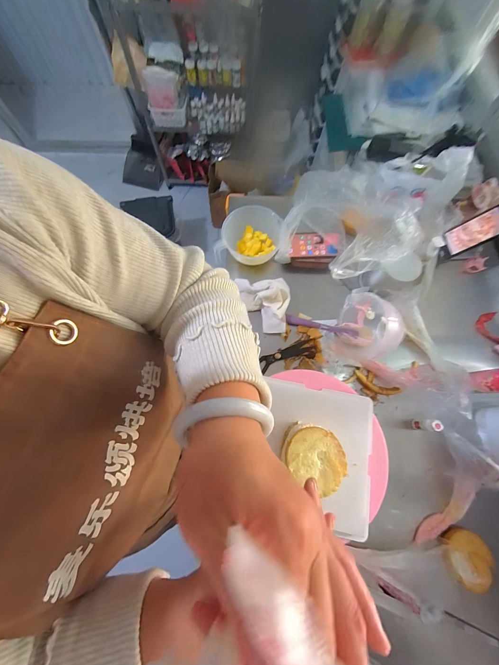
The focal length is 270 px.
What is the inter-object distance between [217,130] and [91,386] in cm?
161.3

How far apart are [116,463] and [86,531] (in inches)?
2.09

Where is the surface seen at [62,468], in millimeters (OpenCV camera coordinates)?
(-152, 109, 217)

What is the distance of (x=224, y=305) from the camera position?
0.277 m

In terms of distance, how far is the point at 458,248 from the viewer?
2.320 ft

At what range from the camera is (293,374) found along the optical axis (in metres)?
0.542

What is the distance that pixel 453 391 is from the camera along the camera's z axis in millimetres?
554

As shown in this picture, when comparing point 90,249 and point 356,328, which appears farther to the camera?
point 356,328

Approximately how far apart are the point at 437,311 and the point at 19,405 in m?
1.014

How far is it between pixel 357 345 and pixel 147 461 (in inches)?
21.34

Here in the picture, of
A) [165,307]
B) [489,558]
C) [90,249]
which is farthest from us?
[489,558]

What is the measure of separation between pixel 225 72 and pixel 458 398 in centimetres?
170.9

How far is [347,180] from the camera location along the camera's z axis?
0.625 m

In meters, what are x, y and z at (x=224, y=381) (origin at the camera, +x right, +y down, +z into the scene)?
(-0.020, 0.037, 0.207)

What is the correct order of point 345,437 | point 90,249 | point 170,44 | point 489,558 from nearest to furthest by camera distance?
point 90,249 → point 345,437 → point 489,558 → point 170,44

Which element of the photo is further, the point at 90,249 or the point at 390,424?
the point at 390,424

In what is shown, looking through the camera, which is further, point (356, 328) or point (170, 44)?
point (170, 44)

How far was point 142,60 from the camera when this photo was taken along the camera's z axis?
3.929 ft

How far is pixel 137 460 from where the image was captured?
0.920ft

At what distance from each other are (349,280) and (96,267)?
648mm

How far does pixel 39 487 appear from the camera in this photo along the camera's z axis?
20.2cm

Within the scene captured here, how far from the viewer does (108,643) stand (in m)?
0.236

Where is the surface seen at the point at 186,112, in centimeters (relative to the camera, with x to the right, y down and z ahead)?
(-32.9, -114.3, 131.9)
